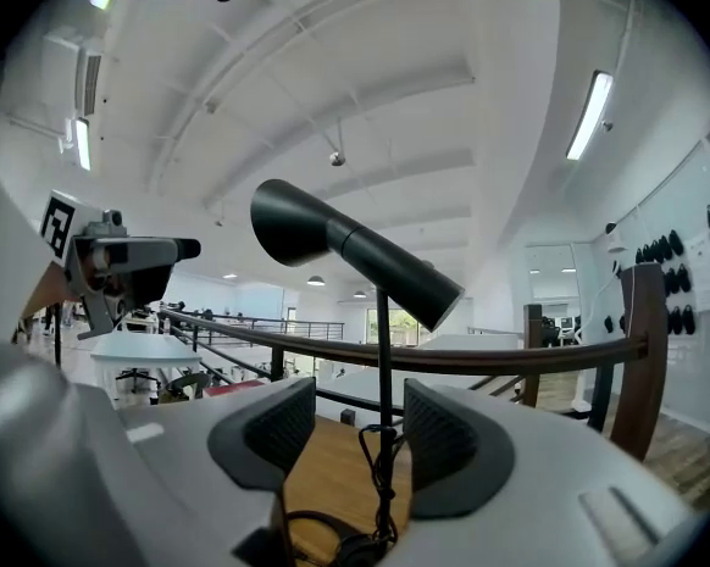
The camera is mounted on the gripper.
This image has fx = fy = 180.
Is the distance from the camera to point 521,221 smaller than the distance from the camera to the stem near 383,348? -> nope
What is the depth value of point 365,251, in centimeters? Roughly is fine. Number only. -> 19
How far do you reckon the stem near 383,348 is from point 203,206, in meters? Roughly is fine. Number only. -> 6.08
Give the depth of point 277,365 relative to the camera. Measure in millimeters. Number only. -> 958
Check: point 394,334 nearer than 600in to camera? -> yep
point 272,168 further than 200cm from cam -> yep
